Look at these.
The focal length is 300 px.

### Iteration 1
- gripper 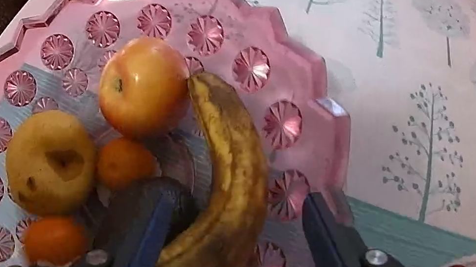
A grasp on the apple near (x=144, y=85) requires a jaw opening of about 6.2 centimeters.

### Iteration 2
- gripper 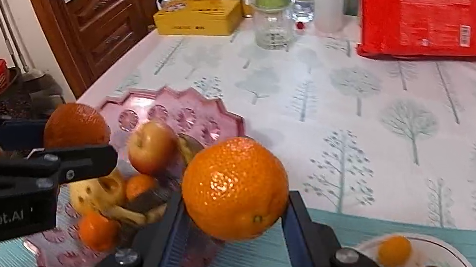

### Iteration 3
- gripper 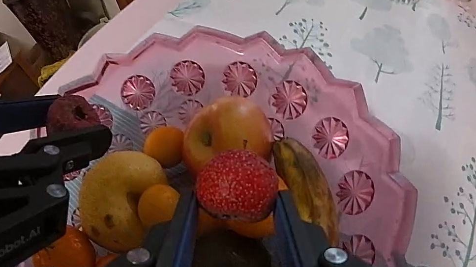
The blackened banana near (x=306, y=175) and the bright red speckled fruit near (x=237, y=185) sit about 8.0 centimeters from each other.
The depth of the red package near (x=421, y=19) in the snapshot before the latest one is 43.5 centimeters.
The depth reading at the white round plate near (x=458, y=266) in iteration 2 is 22.6 centimeters.
